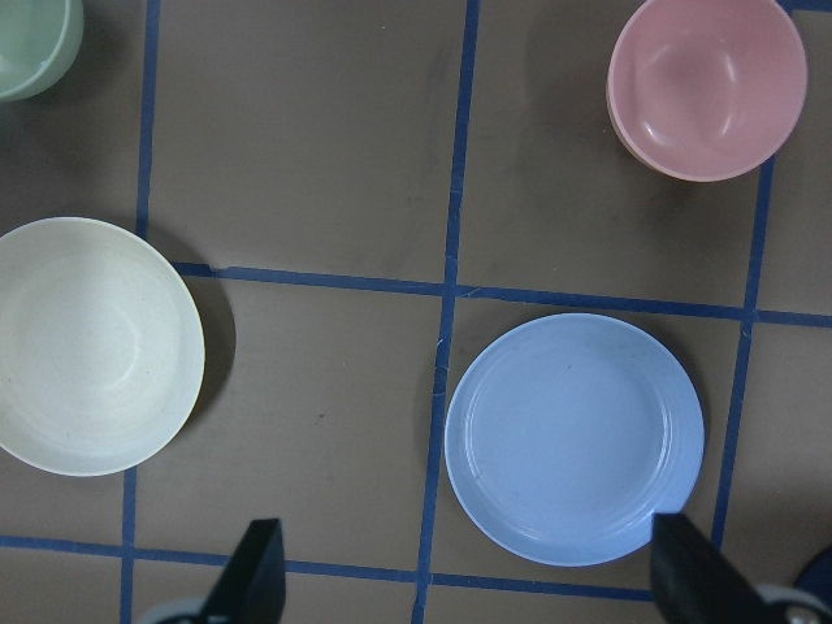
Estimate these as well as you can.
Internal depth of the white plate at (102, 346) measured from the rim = 1.9 centimeters
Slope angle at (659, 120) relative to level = 3 deg
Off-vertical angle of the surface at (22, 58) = 86 deg
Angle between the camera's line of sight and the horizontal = 84 deg
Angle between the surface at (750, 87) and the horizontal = 56 deg
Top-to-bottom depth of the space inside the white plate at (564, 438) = 1.7 centimeters
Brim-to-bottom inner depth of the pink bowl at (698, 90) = 4.5 centimeters
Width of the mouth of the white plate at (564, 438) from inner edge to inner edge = 19.3 centimeters
